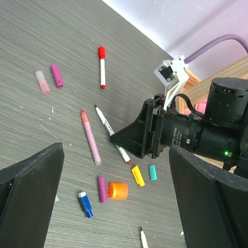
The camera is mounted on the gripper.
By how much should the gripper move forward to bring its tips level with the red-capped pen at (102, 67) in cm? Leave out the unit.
29.6
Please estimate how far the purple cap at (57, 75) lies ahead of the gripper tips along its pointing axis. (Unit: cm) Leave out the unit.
21.7
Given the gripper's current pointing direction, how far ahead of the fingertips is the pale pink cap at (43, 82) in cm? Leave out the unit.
19.2
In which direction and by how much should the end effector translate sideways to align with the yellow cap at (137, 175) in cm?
right: 3.9
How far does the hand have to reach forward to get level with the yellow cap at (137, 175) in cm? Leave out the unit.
9.4
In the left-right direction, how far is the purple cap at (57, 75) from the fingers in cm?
left: 10.9
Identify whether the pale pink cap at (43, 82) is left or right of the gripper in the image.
left
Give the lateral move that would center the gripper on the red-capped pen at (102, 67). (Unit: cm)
left: 3.4
